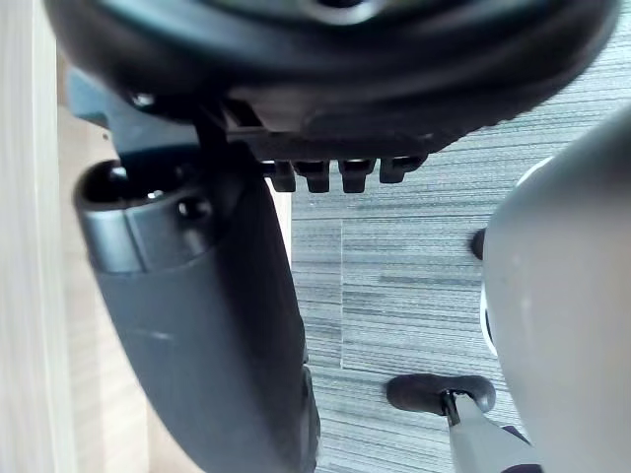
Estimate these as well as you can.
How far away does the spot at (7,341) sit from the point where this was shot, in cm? 26.5
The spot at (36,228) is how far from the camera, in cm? 24.8
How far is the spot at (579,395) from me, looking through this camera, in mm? 78
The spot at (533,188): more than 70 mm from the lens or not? Yes
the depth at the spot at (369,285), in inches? 24.0
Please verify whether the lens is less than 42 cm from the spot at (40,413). Yes
